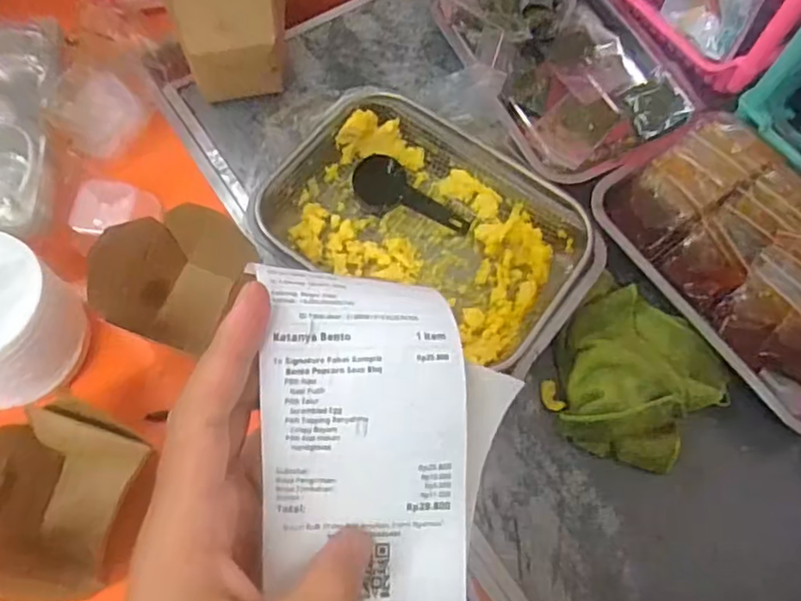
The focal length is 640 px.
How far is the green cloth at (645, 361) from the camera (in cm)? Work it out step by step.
Edges: (584, 302), (724, 405)
Actual size ≈ 16.0 cm
Apparent size = √((724 − 584)² + (405 − 302)²) = 174 px
Distance = focal length × actual size / apparent size = 640 × 16.0 / 174 = 58.9 cm
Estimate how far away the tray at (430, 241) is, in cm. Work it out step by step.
Edges: (293, 151), (570, 315)
Actual size ≈ 31.7 cm
Apparent size = √((570 − 293)² + (315 − 151)²) = 322 px
Distance = focal length × actual size / apparent size = 640 × 31.7 / 322 = 63.0 cm
